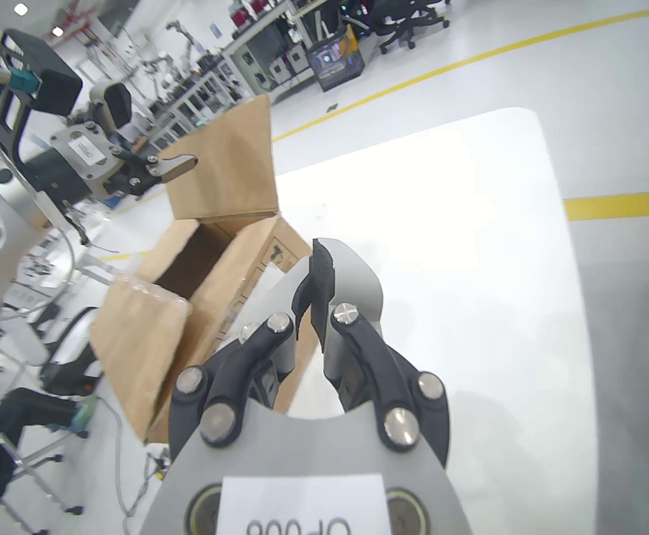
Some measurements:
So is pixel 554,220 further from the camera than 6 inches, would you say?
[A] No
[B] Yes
[B]
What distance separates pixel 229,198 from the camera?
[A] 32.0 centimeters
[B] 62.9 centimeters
[A]
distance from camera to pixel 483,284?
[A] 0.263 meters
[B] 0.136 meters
[A]
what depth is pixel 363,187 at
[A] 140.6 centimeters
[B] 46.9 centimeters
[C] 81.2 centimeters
[B]
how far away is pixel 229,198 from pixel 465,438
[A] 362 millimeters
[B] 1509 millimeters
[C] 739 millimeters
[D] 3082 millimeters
[A]
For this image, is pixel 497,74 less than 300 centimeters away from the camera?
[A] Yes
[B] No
[A]
